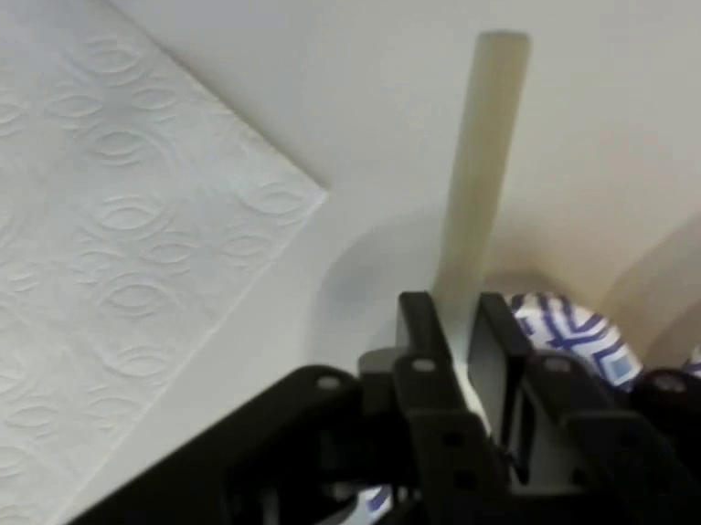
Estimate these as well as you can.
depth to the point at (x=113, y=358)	32 centimetres
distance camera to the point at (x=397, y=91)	33 centimetres
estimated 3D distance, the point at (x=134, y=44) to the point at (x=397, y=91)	13 centimetres
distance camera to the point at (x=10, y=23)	30 centimetres
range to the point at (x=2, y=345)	32 centimetres
